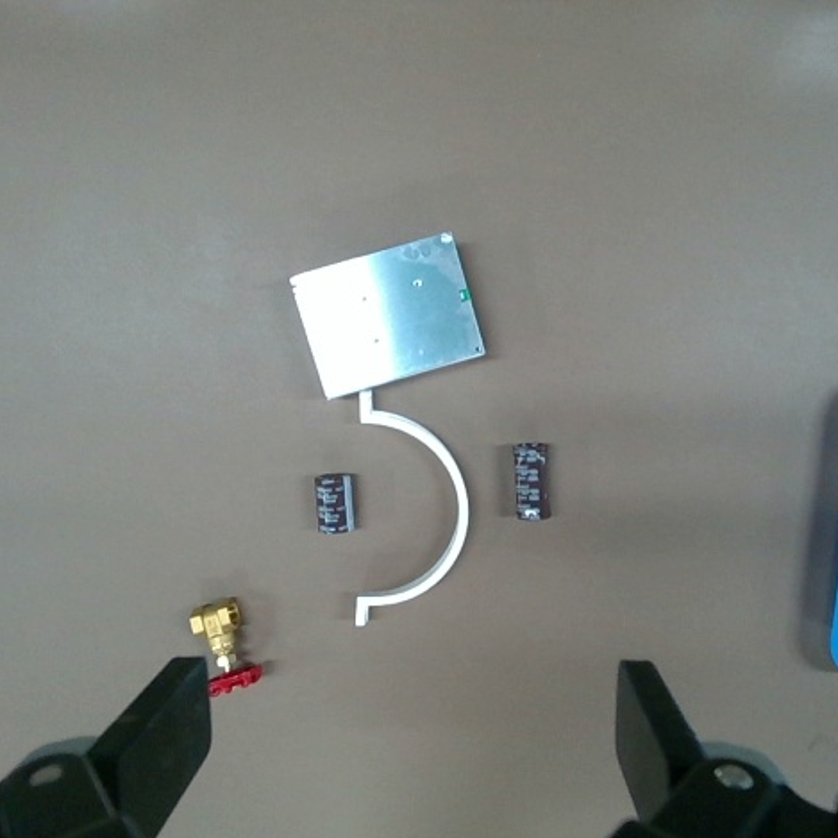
- how far till the fingertips are even with the white curved bracket
[millimeters] Tell me briefly.
- 402 millimeters or so.
- Should the jaws be shifted right to match up with the silver metal plate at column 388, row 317?
- no
- What lateral and vertical jog brings the TCP onto the line toward the white curved bracket? [millimeters] Answer in a sentence.
- That's 55 millimeters left and 41 millimeters up.
- What's the camera's distance to the silver metal plate? [millimeters] Tell me briefly.
- 537 millimeters.
